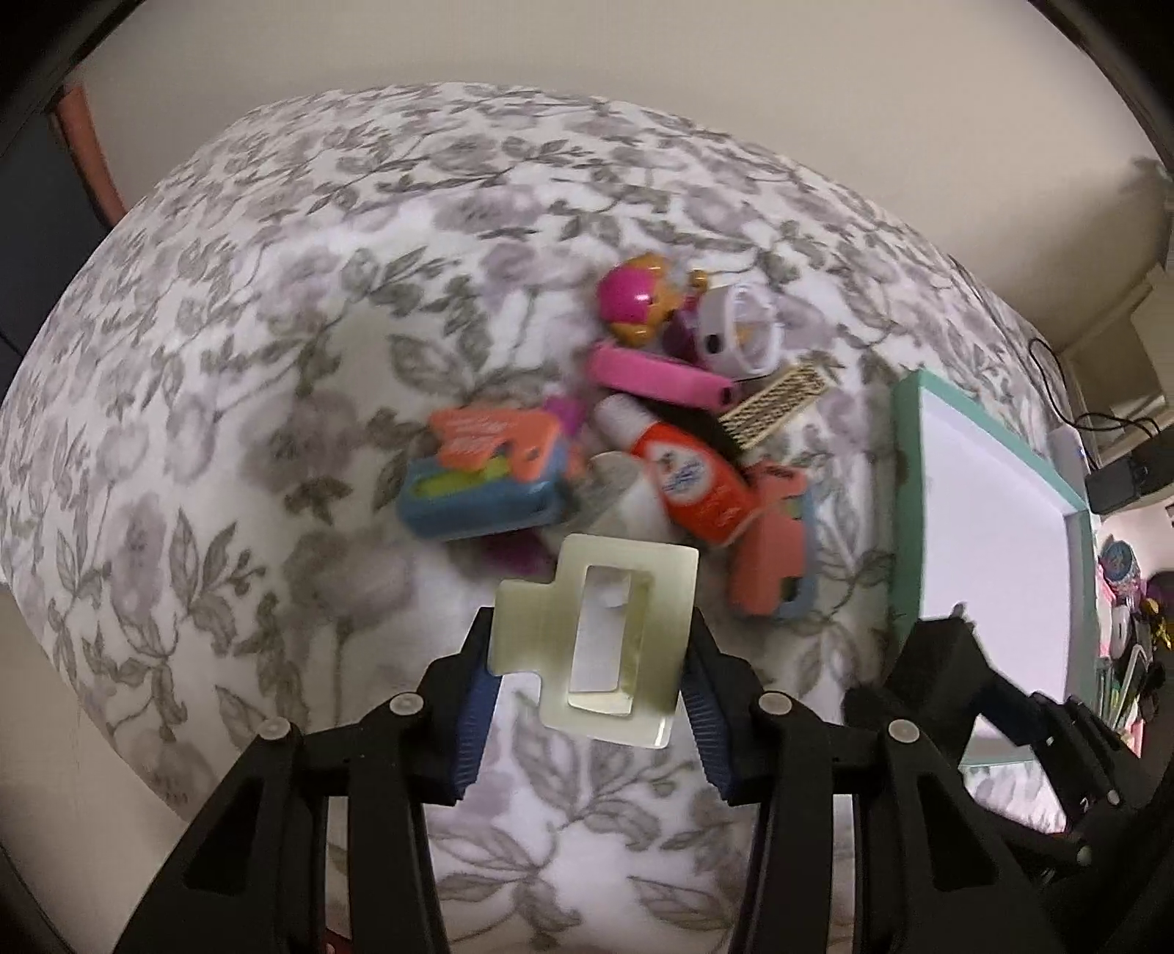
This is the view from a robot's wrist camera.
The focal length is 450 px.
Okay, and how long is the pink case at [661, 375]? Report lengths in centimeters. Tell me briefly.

Tip to tip, the pink case at [661, 375] measures about 6.6cm.

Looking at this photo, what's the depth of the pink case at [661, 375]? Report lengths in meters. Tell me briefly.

Relative to the camera, the pink case at [661, 375] sits at a depth of 0.174m.

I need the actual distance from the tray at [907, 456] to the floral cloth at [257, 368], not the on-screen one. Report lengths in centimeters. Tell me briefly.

Going straight from the tray at [907, 456] to the floral cloth at [257, 368] covers 37.5cm.

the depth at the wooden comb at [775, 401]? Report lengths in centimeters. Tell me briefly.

In camera coordinates, the wooden comb at [775, 401] has a depth of 21.1cm.

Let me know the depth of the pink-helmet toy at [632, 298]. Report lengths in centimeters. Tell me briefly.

Looking through the camera, the pink-helmet toy at [632, 298] is about 20.1cm away.

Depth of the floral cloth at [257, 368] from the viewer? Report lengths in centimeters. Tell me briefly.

The floral cloth at [257, 368] has a depth from the camera of 19.8cm.

